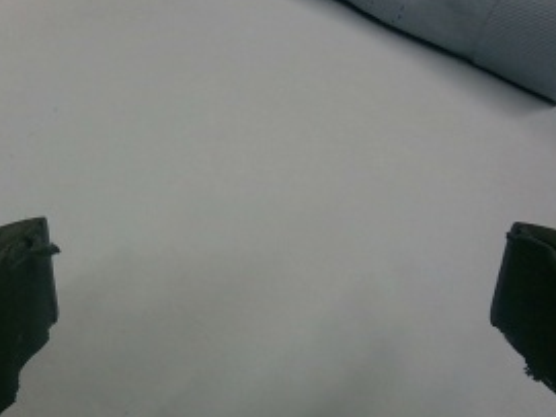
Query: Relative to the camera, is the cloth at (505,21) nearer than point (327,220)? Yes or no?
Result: No
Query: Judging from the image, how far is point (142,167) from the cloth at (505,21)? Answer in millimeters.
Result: Close to 214mm.
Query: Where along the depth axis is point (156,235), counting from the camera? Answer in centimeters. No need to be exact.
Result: About 16cm.
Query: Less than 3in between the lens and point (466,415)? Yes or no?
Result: No
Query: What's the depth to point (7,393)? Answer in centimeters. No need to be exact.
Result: The camera is 7cm from point (7,393).
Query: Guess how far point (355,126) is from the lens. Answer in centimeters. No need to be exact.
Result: The camera is 23cm from point (355,126).
